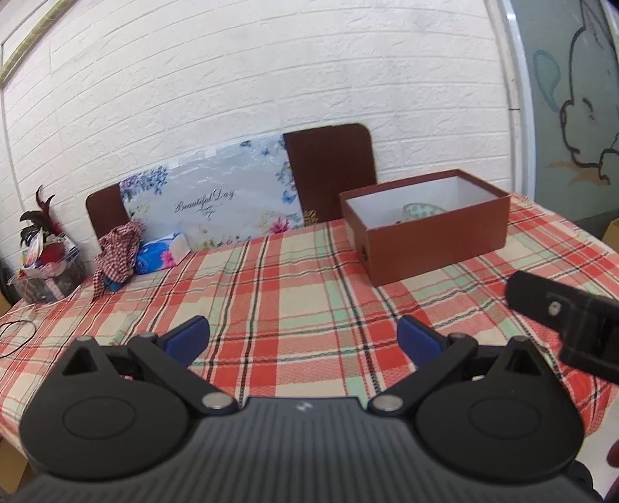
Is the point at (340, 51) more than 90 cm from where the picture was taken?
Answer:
No.
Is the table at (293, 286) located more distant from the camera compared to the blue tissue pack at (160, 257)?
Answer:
No.
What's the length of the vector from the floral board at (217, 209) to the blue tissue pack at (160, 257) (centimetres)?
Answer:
Roughly 18.9 cm in a straight line.
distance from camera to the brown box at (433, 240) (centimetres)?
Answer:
Roughly 41.9 cm.
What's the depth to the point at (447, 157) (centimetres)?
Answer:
Estimated at 69.7 cm.
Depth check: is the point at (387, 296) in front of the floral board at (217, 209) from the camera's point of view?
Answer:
Yes.
